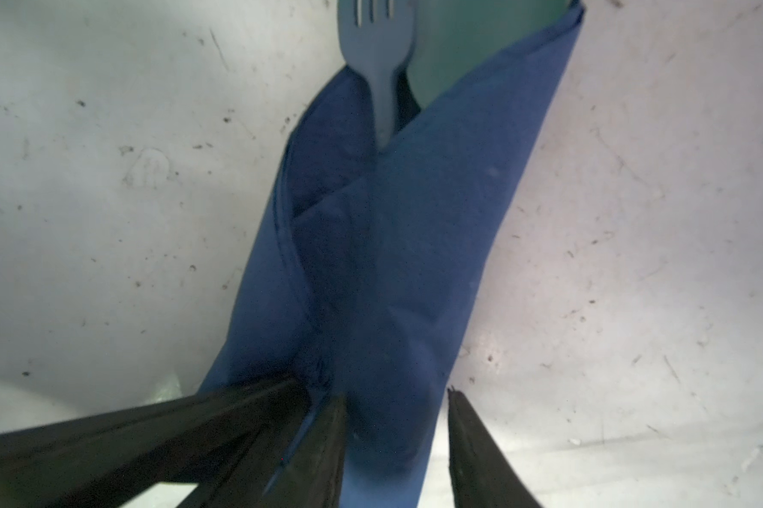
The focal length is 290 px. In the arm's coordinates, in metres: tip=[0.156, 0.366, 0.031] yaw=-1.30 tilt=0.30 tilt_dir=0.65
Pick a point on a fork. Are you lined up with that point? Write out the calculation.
Fork: at (376, 18)
Spot straight below the gripper: (389, 407)
Offset right in the image ~ -0.004 m
Offset up in the image ~ 0.111 m
Image right, in the arm's axes = (cos(yaw), sin(yaw)) = (cos(-1.30), sin(-1.30)) = (0.267, -0.964)
Image up, in the arm's axes = (-sin(yaw), cos(yaw)) = (0.964, 0.267)
Move = offset right * image right + offset up * image up = -0.004 * (0.267, -0.964) + 0.111 * (0.964, 0.267) = (0.106, 0.033) m
Goal = tip + move = (0.156, 0.366) + (0.106, 0.033) = (0.262, 0.399) m
Length of the move = sqrt(0.106**2 + 0.033**2) = 0.111 m
Lined up (within 0.02 m)? 0.111 >= 0.02, so no
